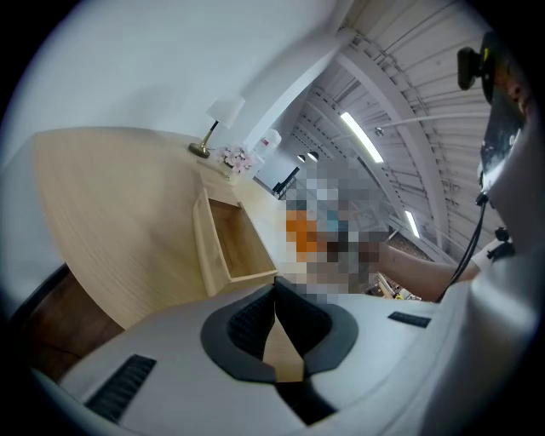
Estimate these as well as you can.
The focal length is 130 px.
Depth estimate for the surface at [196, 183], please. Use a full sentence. In this image, the depth of the surface at [196, 183] is roughly 16.1 inches.
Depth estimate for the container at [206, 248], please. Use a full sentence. In this image, the depth of the container at [206, 248] is roughly 8.2 inches.
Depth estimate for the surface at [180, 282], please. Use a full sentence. In this image, the depth of the surface at [180, 282] is roughly 6.7 inches.
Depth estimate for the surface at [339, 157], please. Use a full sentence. In this image, the depth of the surface at [339, 157] is roughly 158.4 inches.
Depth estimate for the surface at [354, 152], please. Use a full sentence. In this image, the depth of the surface at [354, 152] is roughly 130.0 inches.
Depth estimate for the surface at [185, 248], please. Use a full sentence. In this image, the depth of the surface at [185, 248] is roughly 8.7 inches.
